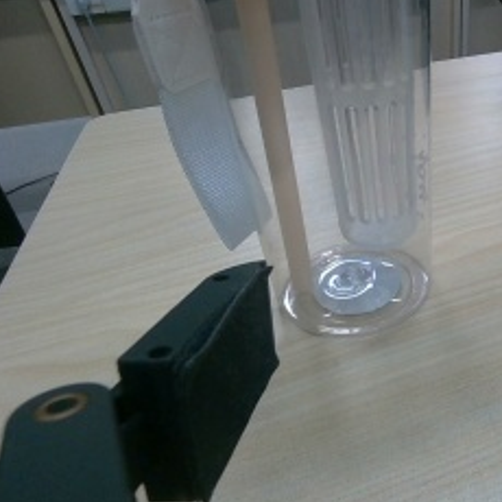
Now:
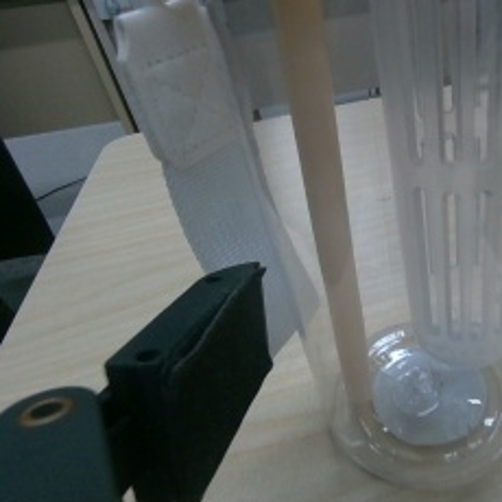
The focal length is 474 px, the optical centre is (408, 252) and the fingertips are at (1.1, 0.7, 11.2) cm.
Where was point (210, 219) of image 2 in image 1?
[192, 134]
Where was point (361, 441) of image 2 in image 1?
[303, 314]
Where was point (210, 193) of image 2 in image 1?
[192, 115]
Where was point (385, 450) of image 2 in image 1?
[321, 319]
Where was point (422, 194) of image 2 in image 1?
[334, 109]
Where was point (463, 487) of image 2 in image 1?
[375, 337]
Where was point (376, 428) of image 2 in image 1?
[316, 306]
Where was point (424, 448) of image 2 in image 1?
[350, 316]
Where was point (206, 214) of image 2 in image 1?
[189, 130]
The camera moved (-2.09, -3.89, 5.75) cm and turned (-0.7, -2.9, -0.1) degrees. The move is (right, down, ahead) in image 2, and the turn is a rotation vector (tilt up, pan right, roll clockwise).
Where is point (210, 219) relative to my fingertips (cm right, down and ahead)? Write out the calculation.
Same point in image 1: (192, 134)
Lens distortion: small
Corrected for the turn = (192, 134) rotated by (0.7, 2.9, 0.1) degrees = (220, 130)
Disparity in y = 130 - 219 = -89 px
Pixels from centre = 130 - 252 = -122 px
Depth = (focal length * move down - pixels from centre * move ahead) / disparity = (474 * (-3.89) - (-122) * 5.75) / (-89) = (-1843.86 - (-701.5)) / (-89) = -1142.36 / (-89) = 12.8 cm
Right of the camera = (x - centre x) * depth / focal length = (210 - 408) * 12.8 / 474 = -5.3 cm
Down from the camera = (y - centre y) * depth / focal length = (219 - 252) * 12.8 / 474 = -0.9 cm
From the fingertips = (right, down, depth) - fingertips = (-5.3, -0.9, 12.8) - (1.1, 0.7, 11.2) = (-6.4, -1.6, 1.6) cm
Between the fingers? no
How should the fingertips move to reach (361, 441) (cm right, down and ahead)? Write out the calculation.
Same point in image 1: (303, 314)
Lens distortion: small
Corrected for the turn = (303, 314) rotated by (0.7, 2.9, 0.1) degrees = (328, 307)
Disparity in y = 307 - 441 = -134 px
Pixels from centre = 307 - 252 = 55 px
Depth = (focal length * move down - pixels from centre * move ahead) / disparity = (474 * (-3.89) - 55 * 5.75) / (-134) = (-1843.86 - 316.25) / (-134) = -2160.11 / (-134) = 16.1 cm
Right of the camera = (x - centre x) * depth / focal length = (361 - 408) * 16.1 / 474 = -1.6 cm
Down from the camera = (y - centre y) * depth / focal length = (441 - 252) * 16.1 / 474 = 6.4 cm
From the fingertips = (right, down, depth) - fingertips = (-1.6, 6.4, 16.1) - (1.1, 0.7, 11.2) = (-2.7, 5.7, 4.9) cm
Between the fingers? no
